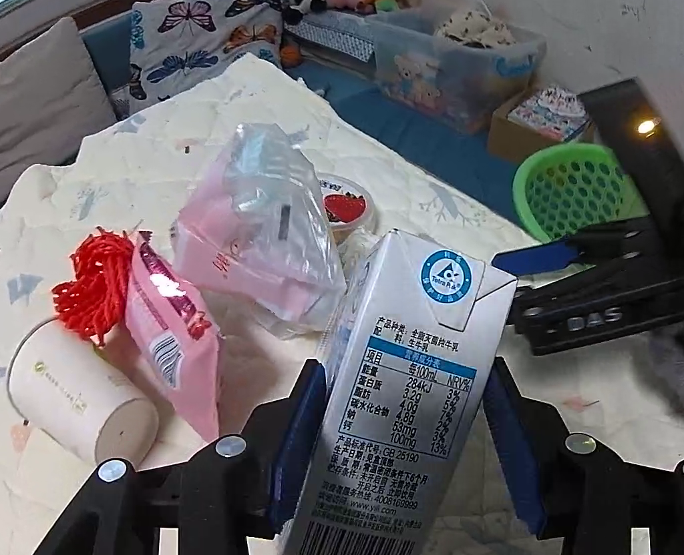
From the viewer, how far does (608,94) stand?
125mm

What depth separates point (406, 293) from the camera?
0.106 m

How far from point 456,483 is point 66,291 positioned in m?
0.252

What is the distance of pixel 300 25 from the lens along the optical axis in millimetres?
1374

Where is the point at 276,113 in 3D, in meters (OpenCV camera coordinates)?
(-0.081, -0.190, 0.453)

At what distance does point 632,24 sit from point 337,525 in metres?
1.079

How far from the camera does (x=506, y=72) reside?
843 mm

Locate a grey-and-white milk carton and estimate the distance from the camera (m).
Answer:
(403,412), 0.102 m

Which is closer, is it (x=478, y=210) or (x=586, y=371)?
(x=586, y=371)

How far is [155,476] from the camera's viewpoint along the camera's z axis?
7.7cm

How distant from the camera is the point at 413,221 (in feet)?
1.048

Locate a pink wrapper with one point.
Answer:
(169,332)

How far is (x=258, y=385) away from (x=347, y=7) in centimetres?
145.5

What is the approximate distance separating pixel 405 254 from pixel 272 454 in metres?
0.060

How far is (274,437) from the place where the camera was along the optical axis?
8.4cm

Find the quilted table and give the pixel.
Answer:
(2, 512)

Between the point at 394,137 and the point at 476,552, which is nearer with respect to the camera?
the point at 476,552

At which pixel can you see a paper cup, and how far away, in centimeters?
[75,399], 17.4 centimeters

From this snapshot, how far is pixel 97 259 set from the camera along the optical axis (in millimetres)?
256

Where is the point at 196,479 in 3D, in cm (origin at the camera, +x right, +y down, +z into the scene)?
(-2.9, 3.8, 6.9)

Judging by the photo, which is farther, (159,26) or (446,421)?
(159,26)
